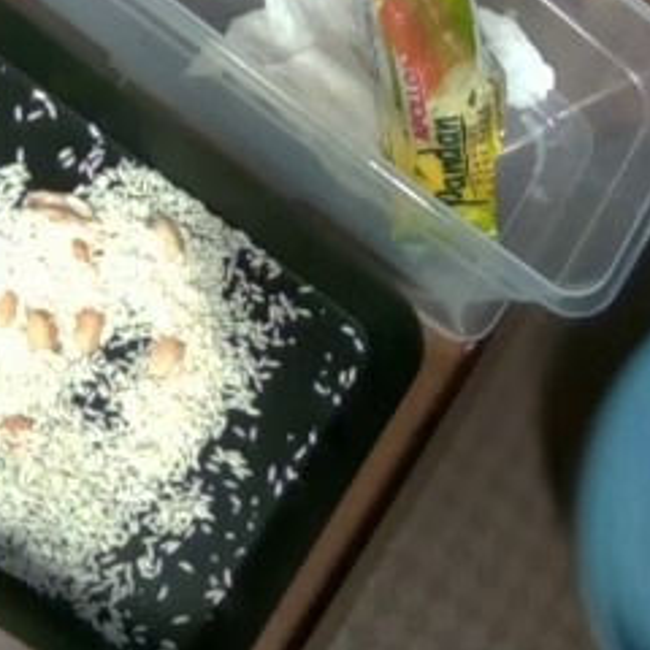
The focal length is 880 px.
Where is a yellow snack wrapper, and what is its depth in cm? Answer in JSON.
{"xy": [437, 98], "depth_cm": 39.8}
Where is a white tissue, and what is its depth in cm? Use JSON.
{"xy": [299, 41], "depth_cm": 40.4}
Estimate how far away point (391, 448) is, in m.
0.400
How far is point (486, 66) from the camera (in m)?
0.388
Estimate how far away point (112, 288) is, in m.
0.377
